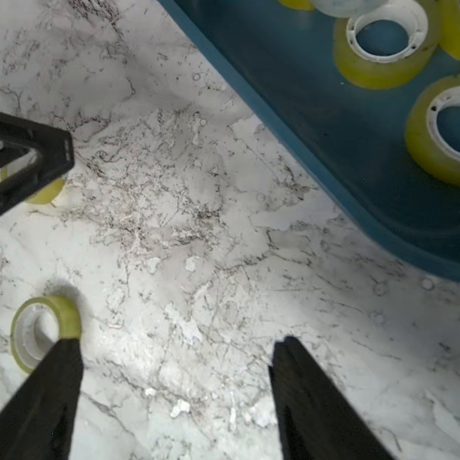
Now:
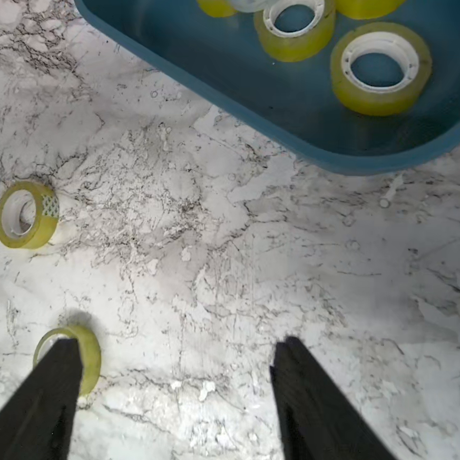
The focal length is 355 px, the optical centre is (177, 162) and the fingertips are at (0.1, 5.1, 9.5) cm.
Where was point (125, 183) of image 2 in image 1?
[143, 166]
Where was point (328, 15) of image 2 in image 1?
[427, 47]
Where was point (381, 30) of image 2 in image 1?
out of view
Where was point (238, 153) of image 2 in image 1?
[275, 173]
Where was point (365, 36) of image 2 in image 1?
out of view
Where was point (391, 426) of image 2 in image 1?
out of view
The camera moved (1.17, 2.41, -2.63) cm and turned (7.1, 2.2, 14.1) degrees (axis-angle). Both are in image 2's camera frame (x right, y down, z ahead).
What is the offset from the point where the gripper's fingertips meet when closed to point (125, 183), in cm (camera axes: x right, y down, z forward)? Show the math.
In image 1: (143, 166)
Lens distortion: small
Without the rotation = (143, 166) rotated by (-7.1, -2.2, -14.1) degrees = (136, 220)
Parallax in y = 220 - 183 = 37 px
Pixels from centre = 220 - 162 = 58 px
Depth = (focal length * move down - pixels from centre * move ahead) / parallax = (355 * 2.41 - 58 * (-2.63)) / 37 = (855.55 - (-152.54)) / 37 = 1008.09 / 37 = 27.2 cm
Right of the camera = (x - centre x) * depth / focal length = (125 - 177) * 27.2 / 355 = -4.0 cm
Down from the camera = (y - centre y) * depth / focal length = (183 - 162) * 27.2 / 355 = 1.6 cm
Offset = (right, down, depth) - fingertips = (-4.0, 1.6, 27.2) - (0.1, 5.1, 9.5) = (-4.1, -3.5, 17.7) cm
Between the fingers? no
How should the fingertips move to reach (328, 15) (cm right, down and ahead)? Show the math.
In image 1: (427, 47)
Lens distortion: small
Without the rotation = (427, 47) rotated by (-7.1, -2.2, -14.1) degrees = (370, 44)
Parallax in x = 370 - 328 = 42 px
Pixels from centre = 370 - 177 = 193 px
Depth = (focal length * move right - pixels from centre * move ahead) / parallax = (355 * 1.17 - 193 * (-2.63)) / 42 = (415.35 - (-507.59)) / 42 = 922.94 / 42 = 22.0 cm
Right of the camera ~ 9.4 cm
Down from the camera ~ -8.6 cm
Offset = (right, down, depth) - fingertips = (9.4, -8.6, 22.0) - (0.1, 5.1, 9.5) = (9.3, -13.7, 12.5) cm
Between the fingers? no
